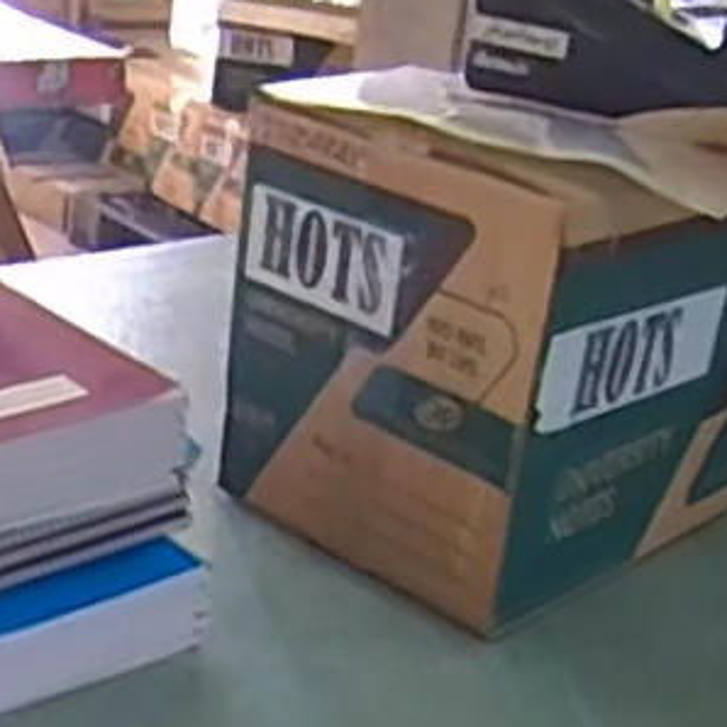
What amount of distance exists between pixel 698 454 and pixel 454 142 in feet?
1.06

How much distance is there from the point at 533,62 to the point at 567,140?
0.294 ft

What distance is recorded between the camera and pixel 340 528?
0.99 metres

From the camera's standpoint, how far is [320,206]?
0.95 metres

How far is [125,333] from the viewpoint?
140.0 centimetres

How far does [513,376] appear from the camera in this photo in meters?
0.87

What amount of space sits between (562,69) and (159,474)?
1.396 feet

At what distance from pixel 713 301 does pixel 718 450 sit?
0.16 meters

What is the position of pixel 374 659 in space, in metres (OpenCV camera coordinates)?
(0.007, 0.183, 0.887)

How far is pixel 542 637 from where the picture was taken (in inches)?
37.07

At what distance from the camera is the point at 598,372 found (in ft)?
2.98

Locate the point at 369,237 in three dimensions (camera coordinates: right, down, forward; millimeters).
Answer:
(4, -80, 929)

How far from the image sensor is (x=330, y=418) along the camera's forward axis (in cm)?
98.3

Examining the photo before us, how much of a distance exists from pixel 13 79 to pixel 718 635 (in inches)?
73.70

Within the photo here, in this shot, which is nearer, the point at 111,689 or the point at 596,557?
the point at 111,689

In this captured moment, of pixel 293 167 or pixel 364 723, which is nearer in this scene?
pixel 364 723

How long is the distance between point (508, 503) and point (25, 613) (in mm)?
299

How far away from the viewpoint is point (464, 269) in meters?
0.88

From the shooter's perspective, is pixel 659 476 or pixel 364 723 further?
pixel 659 476

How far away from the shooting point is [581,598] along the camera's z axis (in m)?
0.98

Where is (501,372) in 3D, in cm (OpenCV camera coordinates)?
(8.3, 0.5, 87.2)
